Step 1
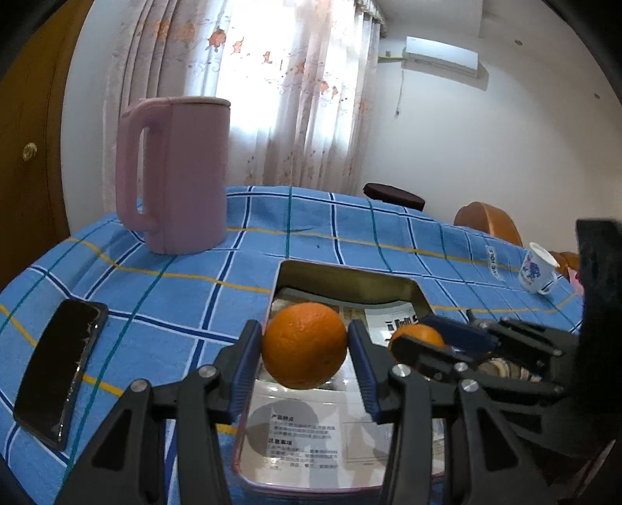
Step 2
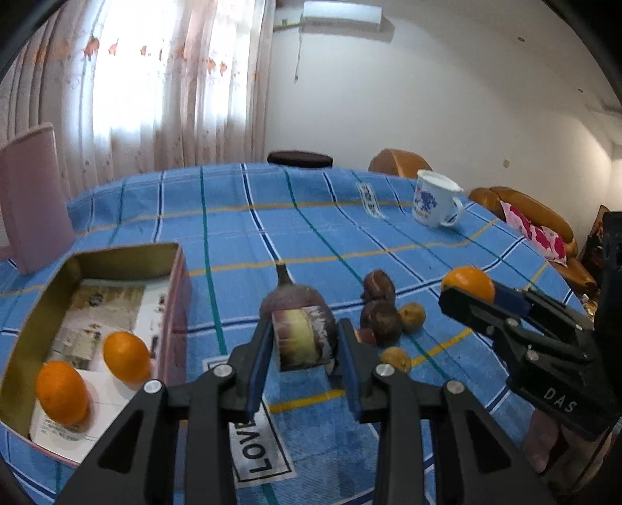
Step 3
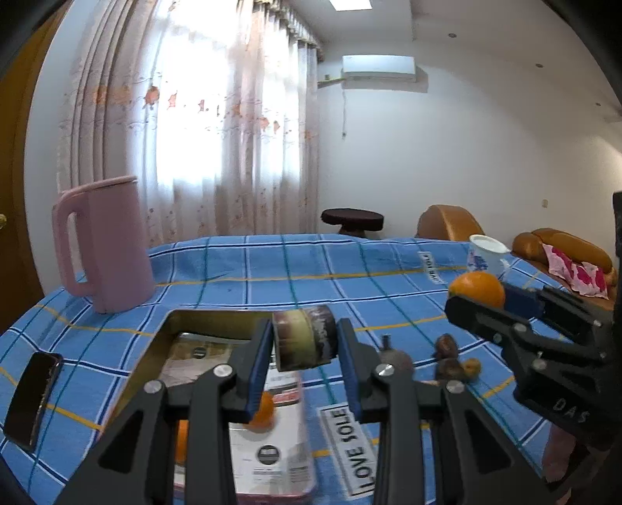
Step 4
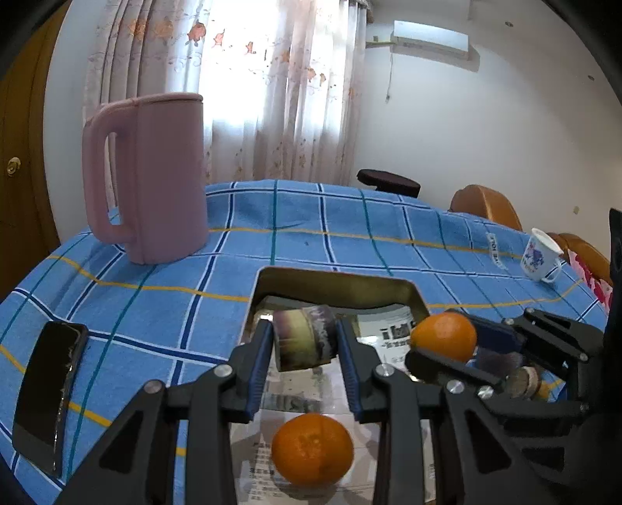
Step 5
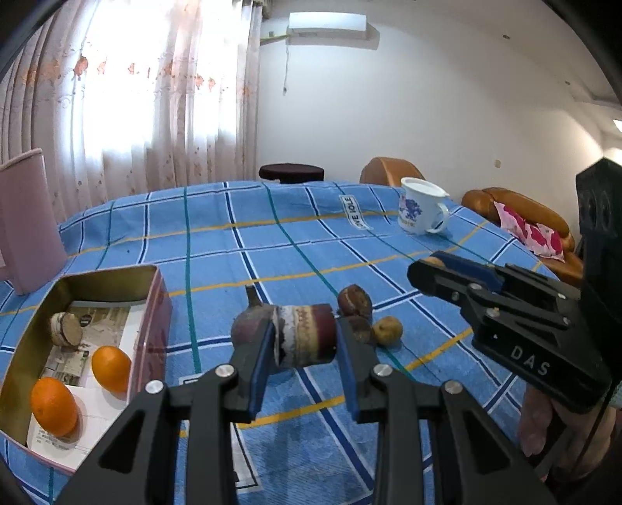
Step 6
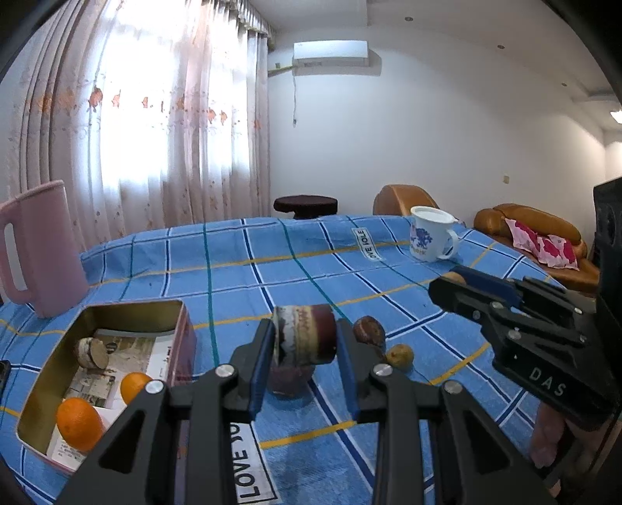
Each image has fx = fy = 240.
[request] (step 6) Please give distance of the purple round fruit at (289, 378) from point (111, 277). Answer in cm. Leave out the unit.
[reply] 41
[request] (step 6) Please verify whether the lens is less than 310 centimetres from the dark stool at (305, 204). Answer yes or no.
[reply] Yes
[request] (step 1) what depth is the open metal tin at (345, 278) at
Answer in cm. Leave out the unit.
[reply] 25
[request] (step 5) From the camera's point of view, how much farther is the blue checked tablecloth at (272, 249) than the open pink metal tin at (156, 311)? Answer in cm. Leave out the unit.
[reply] 17
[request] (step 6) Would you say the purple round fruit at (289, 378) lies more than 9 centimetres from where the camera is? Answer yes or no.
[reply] Yes
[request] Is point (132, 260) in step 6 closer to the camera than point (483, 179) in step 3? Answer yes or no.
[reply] Yes
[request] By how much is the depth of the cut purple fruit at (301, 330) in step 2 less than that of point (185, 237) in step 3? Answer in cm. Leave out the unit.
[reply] 106
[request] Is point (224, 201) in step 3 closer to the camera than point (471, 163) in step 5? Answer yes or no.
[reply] Yes
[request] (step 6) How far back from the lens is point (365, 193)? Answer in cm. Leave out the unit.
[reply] 244
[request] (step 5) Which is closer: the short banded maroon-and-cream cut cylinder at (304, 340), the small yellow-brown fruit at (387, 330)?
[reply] short banded maroon-and-cream cut cylinder
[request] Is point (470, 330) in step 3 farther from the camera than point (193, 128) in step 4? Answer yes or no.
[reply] No
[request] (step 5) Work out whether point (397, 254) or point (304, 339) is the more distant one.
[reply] point (397, 254)
